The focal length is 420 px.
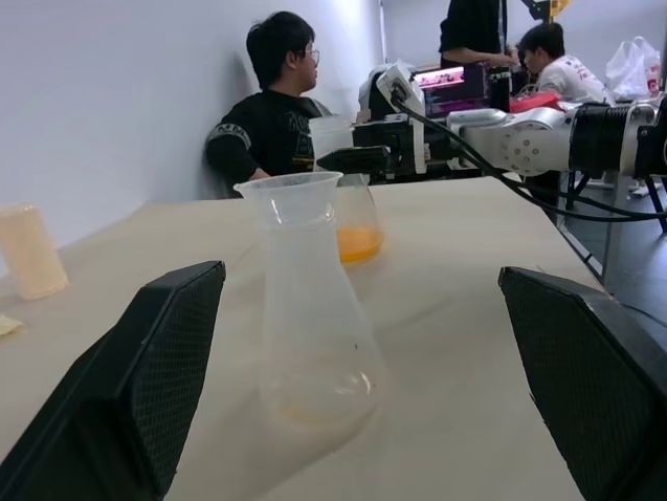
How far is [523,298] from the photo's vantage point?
9.2cm

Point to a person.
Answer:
[273,113]

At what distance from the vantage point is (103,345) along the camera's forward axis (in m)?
0.063

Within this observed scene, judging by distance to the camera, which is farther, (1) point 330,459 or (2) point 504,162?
(2) point 504,162

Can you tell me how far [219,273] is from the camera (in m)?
0.099

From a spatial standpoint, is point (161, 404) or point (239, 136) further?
point (239, 136)

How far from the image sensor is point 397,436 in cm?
23.5

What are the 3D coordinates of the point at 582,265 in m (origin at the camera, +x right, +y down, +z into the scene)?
(0.250, 0.015, 0.411)

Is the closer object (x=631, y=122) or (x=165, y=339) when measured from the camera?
(x=165, y=339)

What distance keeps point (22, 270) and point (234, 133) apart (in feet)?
2.495

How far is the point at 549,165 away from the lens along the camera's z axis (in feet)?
1.177

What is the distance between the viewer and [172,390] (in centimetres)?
6.9

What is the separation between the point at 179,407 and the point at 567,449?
70mm

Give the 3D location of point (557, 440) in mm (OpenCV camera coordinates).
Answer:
(43, 36, 77)

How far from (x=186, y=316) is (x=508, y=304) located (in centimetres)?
7.5

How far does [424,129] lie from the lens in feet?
1.282

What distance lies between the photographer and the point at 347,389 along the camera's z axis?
0.901 ft

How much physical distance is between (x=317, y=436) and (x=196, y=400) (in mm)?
179
